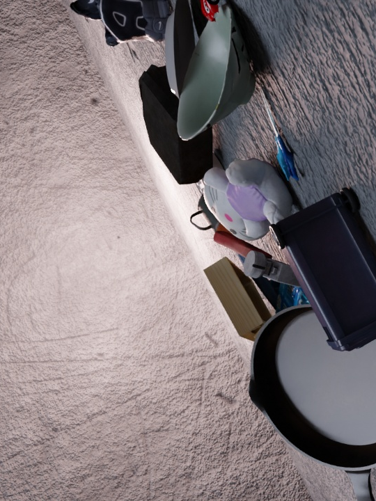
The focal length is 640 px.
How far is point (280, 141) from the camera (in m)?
0.81
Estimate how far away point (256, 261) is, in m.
1.01
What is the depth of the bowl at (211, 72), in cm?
80.2
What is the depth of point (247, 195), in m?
0.93
